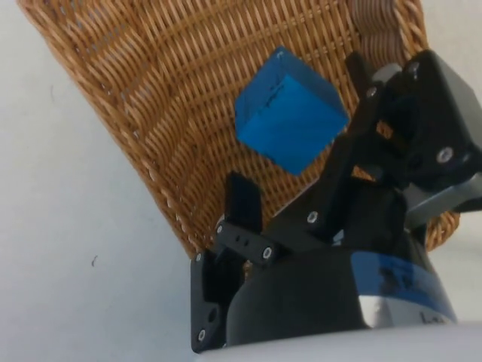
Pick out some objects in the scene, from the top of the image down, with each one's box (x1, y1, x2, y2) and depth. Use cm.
1. brown wicker basket: [18, 0, 428, 256]; 31.1 cm
2. blue cube: [235, 48, 349, 175]; 26.9 cm

